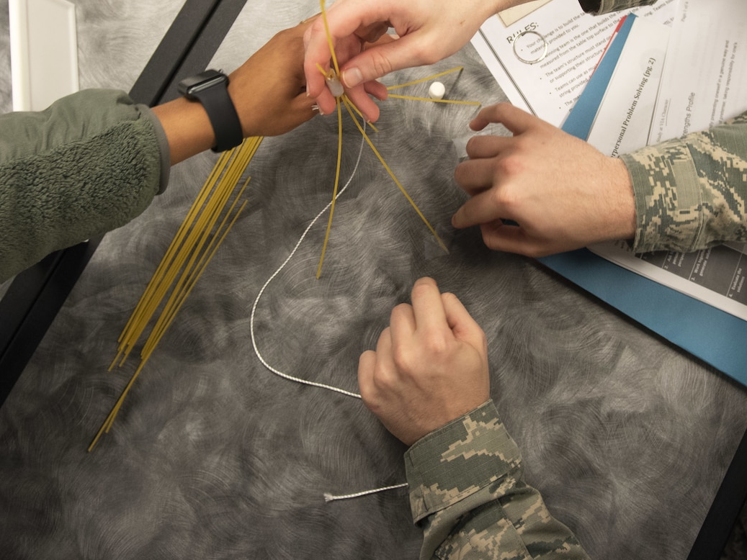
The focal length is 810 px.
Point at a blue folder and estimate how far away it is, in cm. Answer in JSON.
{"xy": [686, 313], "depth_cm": 56.1}
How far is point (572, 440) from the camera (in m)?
0.55
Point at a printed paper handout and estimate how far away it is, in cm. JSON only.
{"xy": [734, 78], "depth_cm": 61.1}
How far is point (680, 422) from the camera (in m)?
0.55
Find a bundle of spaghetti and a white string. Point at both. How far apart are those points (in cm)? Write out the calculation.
Bundle of spaghetti: at (182, 263), depth ≈ 57.1 cm
White string: at (293, 378), depth ≈ 55.3 cm
Offset in the image plane ≈ 11.2 cm
Depth offset = 57.1 - 55.3 = 1.8 cm
Distance = √(offset in the image plane² + depth offset²) = √(11.2² + 1.8²) = 11.3 cm
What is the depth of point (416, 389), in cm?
51.9
